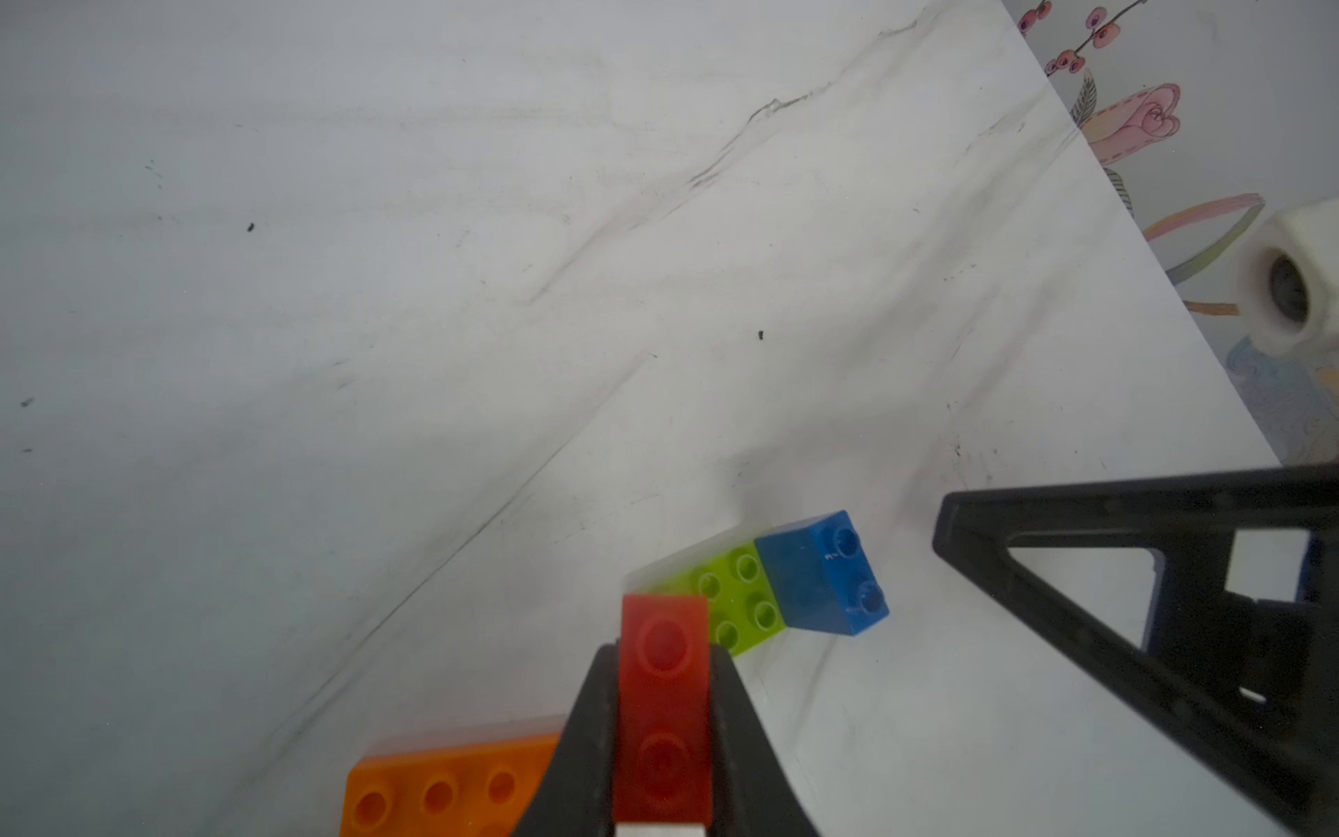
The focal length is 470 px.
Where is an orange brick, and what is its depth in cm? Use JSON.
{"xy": [457, 792], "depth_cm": 12.8}
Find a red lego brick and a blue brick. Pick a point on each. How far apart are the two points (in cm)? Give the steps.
Red lego brick: pixel (662, 762), depth ≈ 6.6 cm
Blue brick: pixel (830, 597), depth ≈ 14.2 cm
Offset in the image plane ≈ 5.1 cm
Depth offset = 14.2 - 6.6 = 7.6 cm
Straight-line distance = √(offset in the image plane² + depth offset²) = √(5.1² + 7.6²) = 9.2 cm
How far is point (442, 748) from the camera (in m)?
0.139
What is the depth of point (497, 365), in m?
0.179
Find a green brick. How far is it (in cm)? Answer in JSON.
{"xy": [727, 577], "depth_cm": 16.9}
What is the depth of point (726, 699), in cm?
7.4
